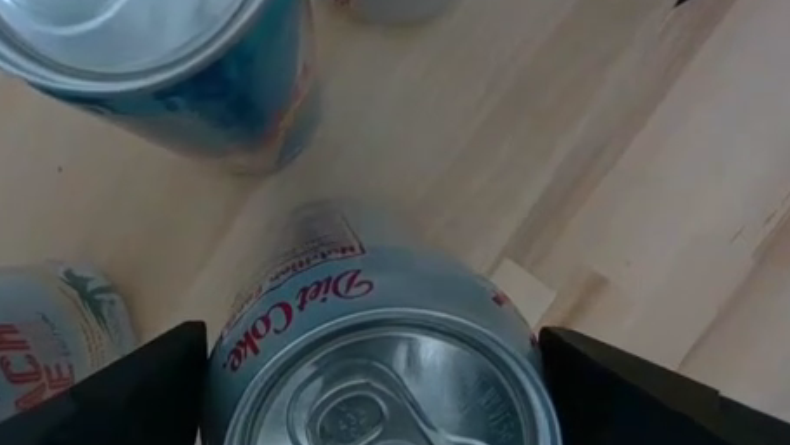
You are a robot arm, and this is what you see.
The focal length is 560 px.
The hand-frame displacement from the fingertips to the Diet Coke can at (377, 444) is 0.004 m to the left, 0.001 m down and 0.026 m back.
